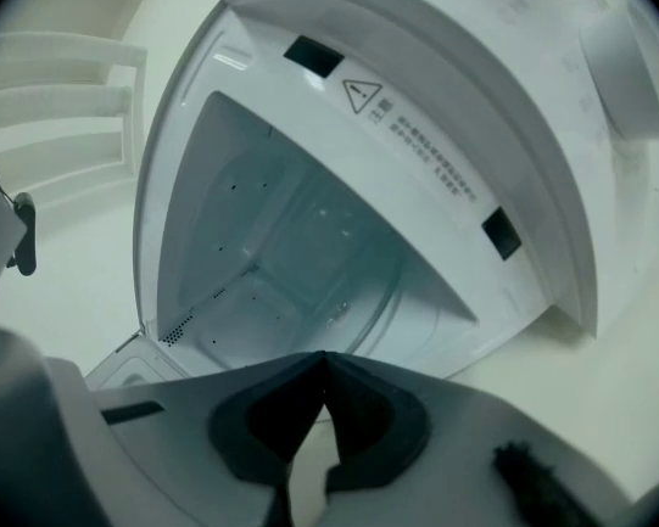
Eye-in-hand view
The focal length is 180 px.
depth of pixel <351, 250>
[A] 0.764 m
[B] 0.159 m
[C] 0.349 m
C
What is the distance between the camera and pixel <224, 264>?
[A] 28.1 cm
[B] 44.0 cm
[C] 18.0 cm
A
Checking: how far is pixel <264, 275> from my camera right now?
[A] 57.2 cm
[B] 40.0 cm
B
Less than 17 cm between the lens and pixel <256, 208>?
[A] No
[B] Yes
A
